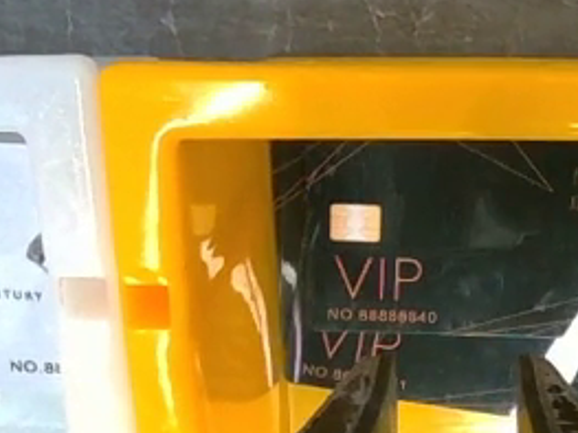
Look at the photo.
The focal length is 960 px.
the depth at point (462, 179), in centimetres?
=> 20.6 centimetres
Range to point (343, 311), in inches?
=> 8.6 inches
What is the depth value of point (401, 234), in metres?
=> 0.211 metres
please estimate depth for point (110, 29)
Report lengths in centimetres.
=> 21.6 centimetres
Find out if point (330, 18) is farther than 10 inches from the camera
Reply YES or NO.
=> NO
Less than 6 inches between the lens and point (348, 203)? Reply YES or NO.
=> NO
